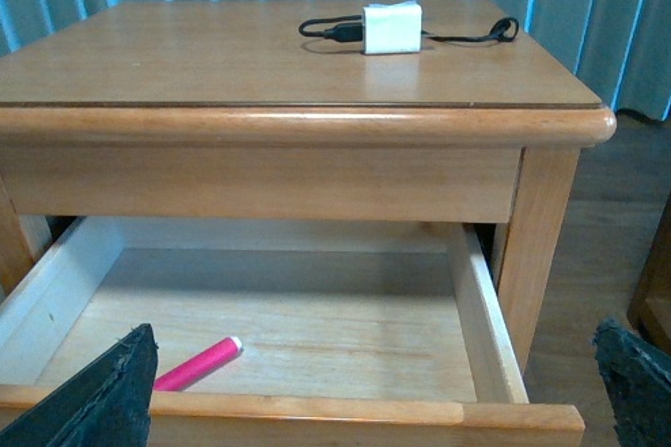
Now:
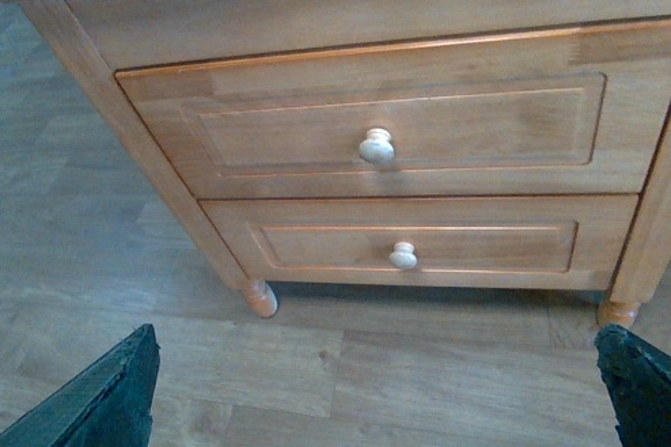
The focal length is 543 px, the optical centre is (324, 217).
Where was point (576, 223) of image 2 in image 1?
hidden
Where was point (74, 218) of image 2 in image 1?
out of view
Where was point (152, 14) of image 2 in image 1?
[73, 171]
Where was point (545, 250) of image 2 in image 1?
hidden
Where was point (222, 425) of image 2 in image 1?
out of view
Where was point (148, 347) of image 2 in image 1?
on the gripper
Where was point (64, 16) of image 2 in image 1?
out of view
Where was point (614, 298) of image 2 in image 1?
out of view
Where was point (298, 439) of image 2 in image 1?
out of view
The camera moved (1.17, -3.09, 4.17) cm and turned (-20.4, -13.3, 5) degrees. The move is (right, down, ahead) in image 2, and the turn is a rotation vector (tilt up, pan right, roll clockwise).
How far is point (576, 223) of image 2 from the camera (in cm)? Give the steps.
Match in image 1: hidden, so can't triangulate
Depth ~ 43.8 cm
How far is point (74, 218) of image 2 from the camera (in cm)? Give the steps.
Match in image 1: out of view, so can't triangulate
Depth ~ 92.6 cm
